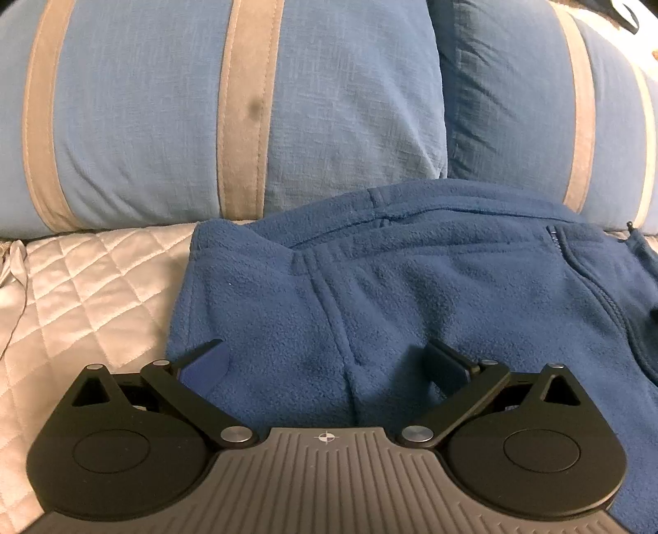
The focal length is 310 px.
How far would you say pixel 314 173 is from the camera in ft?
0.657

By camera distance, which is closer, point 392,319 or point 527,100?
point 392,319

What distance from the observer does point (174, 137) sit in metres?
0.166

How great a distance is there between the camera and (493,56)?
0.198 meters

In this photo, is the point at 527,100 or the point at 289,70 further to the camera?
the point at 527,100

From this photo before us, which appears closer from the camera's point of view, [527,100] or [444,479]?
[444,479]

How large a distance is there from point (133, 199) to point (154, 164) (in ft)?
0.101

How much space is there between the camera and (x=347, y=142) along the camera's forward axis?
194mm

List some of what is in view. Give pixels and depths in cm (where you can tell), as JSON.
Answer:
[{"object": "striped blue pillows", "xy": [164, 123], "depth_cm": 16.0}, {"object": "blue fleece garment", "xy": [411, 295], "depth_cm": 14.9}, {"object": "zipper", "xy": [608, 304]}, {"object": "quilted silver bedcover", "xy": [82, 287]}]

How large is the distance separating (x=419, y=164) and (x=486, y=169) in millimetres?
85

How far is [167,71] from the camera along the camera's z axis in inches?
5.72

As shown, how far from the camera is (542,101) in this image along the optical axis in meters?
0.204

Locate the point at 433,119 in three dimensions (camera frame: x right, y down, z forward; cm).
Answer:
(8.0, -11.6, 19.8)

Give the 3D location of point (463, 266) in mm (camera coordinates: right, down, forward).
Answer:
(75, -4, 158)

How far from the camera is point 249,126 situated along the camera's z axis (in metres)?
0.176

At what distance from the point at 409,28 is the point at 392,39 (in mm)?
22

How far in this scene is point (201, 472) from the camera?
4.8 centimetres

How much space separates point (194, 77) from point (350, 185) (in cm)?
13.4
